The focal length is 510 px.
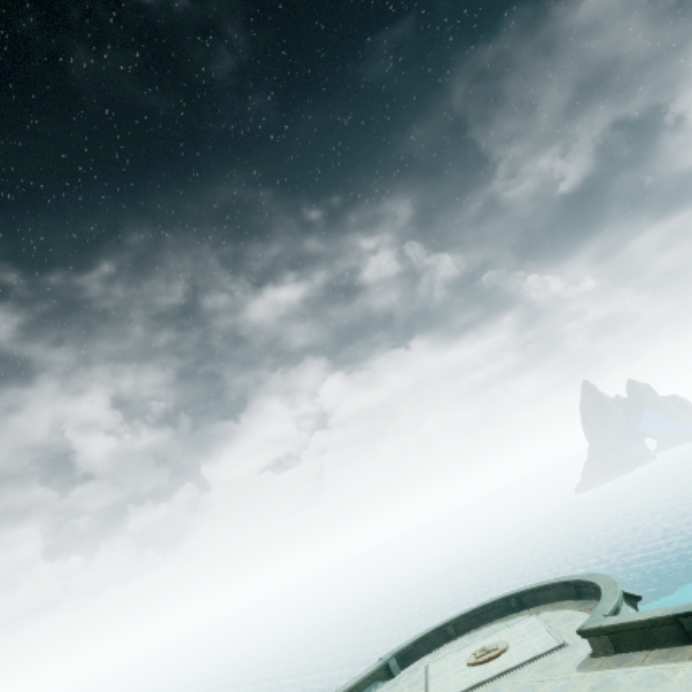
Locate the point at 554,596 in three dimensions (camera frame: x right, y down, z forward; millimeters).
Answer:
(10280, 12250, 24991)

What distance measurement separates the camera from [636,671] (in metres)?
14.6

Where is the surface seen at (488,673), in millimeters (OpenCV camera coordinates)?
(5481, 12440, 19534)

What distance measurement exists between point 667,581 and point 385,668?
72166 millimetres

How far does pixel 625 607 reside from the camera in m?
19.0

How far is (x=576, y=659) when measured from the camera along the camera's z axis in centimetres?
1734

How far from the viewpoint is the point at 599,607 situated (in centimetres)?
1831

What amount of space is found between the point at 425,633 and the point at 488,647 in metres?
5.97

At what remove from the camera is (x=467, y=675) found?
20408 mm

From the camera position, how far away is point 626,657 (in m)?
15.8

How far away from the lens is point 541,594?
25.5 m

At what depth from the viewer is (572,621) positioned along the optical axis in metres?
21.1

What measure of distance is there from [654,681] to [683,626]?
2.13 metres

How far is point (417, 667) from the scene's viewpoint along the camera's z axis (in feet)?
82.0

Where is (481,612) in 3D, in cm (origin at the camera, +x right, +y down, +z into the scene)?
(726, 1403, 2705)
